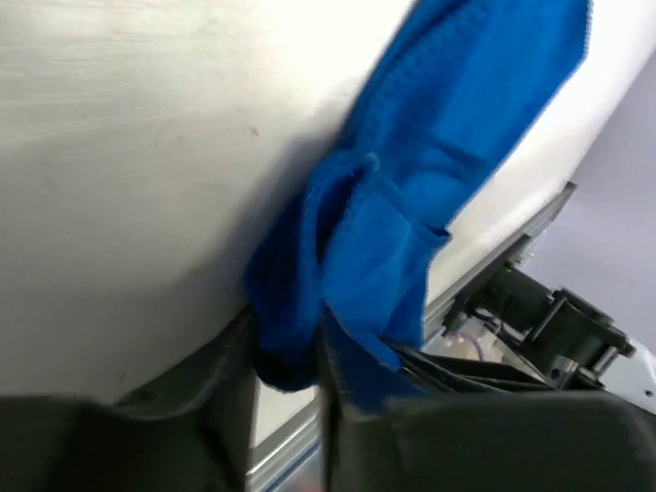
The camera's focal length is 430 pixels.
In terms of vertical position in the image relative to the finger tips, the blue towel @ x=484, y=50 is further up.
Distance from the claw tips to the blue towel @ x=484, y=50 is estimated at 0.115 m.
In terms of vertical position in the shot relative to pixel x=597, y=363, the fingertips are further up.
